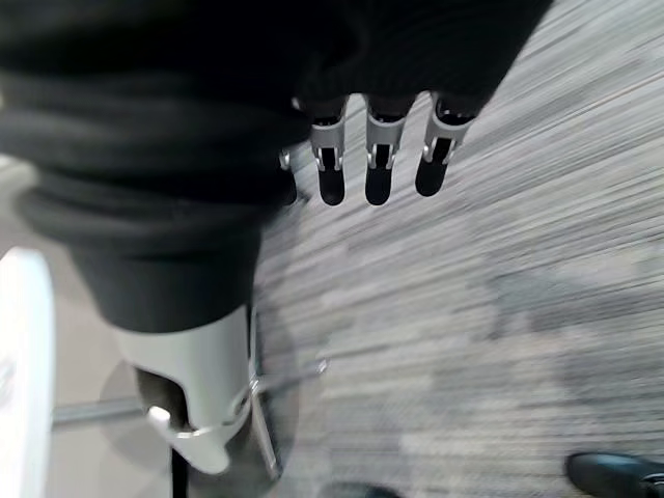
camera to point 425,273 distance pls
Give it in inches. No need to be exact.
26
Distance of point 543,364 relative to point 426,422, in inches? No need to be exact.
9
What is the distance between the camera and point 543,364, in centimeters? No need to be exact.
52
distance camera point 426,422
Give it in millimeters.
620
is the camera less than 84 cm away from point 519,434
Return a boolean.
true
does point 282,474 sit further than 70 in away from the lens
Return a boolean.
false
